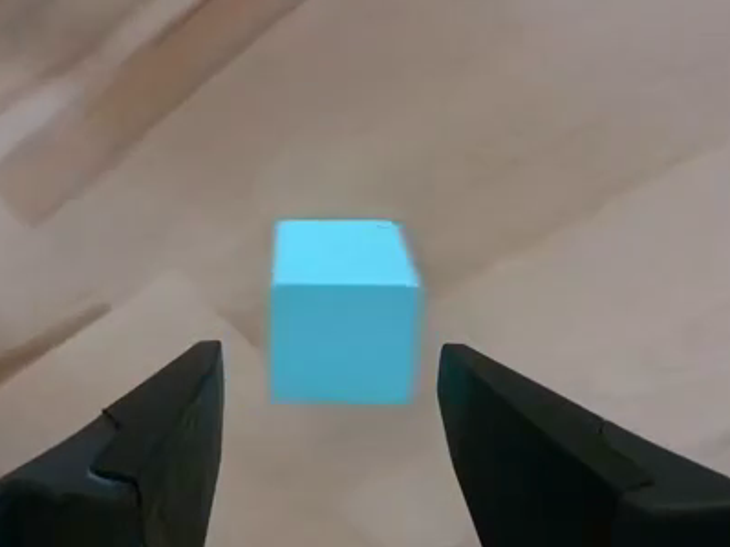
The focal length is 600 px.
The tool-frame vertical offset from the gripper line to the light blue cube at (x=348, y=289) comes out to 1.3 cm up.
